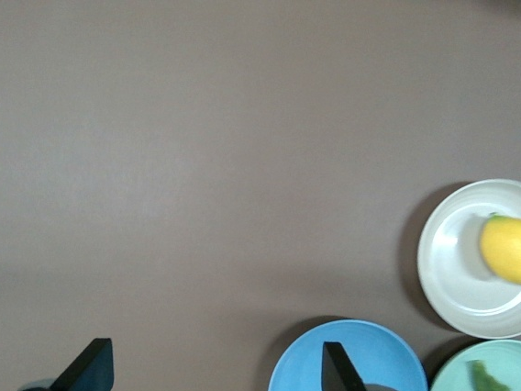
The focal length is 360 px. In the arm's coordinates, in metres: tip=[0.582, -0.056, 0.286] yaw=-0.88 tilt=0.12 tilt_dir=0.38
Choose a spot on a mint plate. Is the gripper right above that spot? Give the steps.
Mint plate: pixel (448, 376)
Spot straight below the gripper: (224, 279)
Gap right in the image: about 0.277 m
Gap up in the image: about -0.128 m
Image right, in the arm's axes = (cos(yaw), sin(yaw)) = (cos(-0.88), sin(-0.88)) = (0.637, -0.771)
Image up, in the arm's axes = (-sin(yaw), cos(yaw)) = (0.771, 0.637)
Move = gap right * image right + gap up * image up = 0.277 * (0.637, -0.771) + (-0.128) * (0.771, 0.637) = (0.078, -0.295) m
Goal = tip + move = (0.582, -0.056) + (0.078, -0.295) = (0.660, -0.351) m
Length of the move = sqrt(0.078^2 + (-0.295)^2) = 0.305 m
Lined up (within 0.02 m)? 0.305 >= 0.02, so no
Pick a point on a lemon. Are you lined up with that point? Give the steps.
Lemon: pixel (506, 248)
Spot straight below the gripper: (224, 279)
Gap right in the image: about 0.331 m
Gap up in the image: about 0.034 m
Image right, in the arm's axes = (cos(yaw), sin(yaw)) = (cos(-0.88), sin(-0.88)) = (0.637, -0.771)
Image up, in the arm's axes = (-sin(yaw), cos(yaw)) = (0.771, 0.637)
Move = gap right * image right + gap up * image up = 0.331 * (0.637, -0.771) + 0.034 * (0.771, 0.637) = (0.237, -0.234) m
Goal = tip + move = (0.582, -0.056) + (0.237, -0.234) = (0.819, -0.290) m
Length of the move = sqrt(0.237^2 + (-0.234)^2) = 0.333 m
Lined up (within 0.02 m)? 0.333 >= 0.02, so no
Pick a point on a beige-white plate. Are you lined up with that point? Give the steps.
Beige-white plate: pixel (453, 275)
Spot straight below the gripper: (224, 279)
Gap right in the image: about 0.291 m
Gap up in the image: about -0.002 m
Image right, in the arm's axes = (cos(yaw), sin(yaw)) = (cos(-0.88), sin(-0.88)) = (0.637, -0.771)
Image up, in the arm's axes = (-sin(yaw), cos(yaw)) = (0.771, 0.637)
Move = gap right * image right + gap up * image up = 0.291 * (0.637, -0.771) + (-0.002) * (0.771, 0.637) = (0.184, -0.226) m
Goal = tip + move = (0.582, -0.056) + (0.184, -0.226) = (0.766, -0.282) m
Length of the move = sqrt(0.184^2 + (-0.226)^2) = 0.291 m
Lined up (within 0.02 m)? 0.291 >= 0.02, so no
